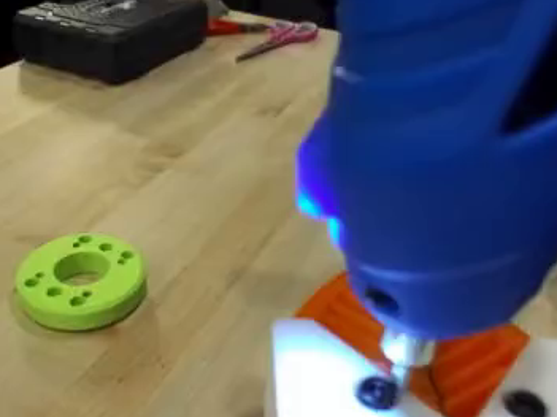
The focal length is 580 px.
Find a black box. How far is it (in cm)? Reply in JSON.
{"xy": [103, 37], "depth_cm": 69.3}
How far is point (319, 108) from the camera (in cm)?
70.4
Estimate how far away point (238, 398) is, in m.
0.351
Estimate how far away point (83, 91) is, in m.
0.704
